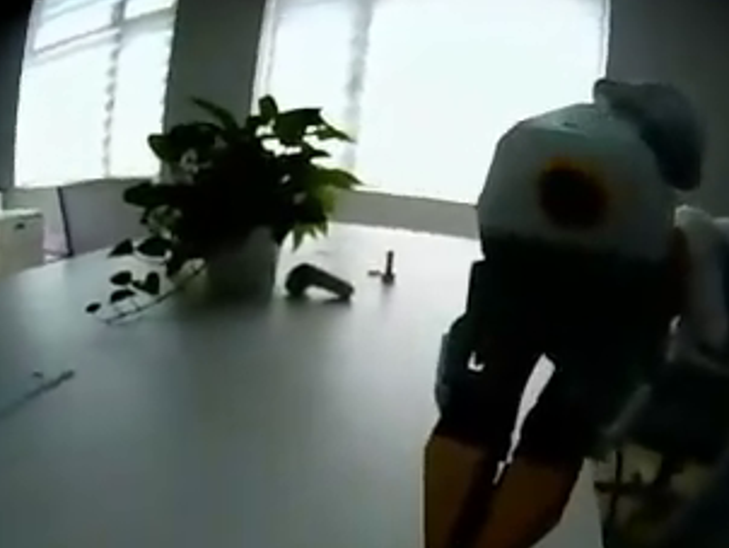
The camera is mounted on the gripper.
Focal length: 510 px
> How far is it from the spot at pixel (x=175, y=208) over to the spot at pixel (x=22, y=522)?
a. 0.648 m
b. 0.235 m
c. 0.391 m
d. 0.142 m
a. 0.648 m
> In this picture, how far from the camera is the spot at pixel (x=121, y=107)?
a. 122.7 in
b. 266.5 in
a. 122.7 in
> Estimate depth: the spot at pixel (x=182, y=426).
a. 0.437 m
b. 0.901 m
a. 0.437 m
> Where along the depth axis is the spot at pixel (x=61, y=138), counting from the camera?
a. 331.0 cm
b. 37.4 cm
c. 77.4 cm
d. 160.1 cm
a. 331.0 cm
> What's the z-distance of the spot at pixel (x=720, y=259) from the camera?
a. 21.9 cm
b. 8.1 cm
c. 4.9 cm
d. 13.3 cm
a. 21.9 cm
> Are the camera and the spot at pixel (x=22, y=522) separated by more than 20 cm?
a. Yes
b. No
a. Yes
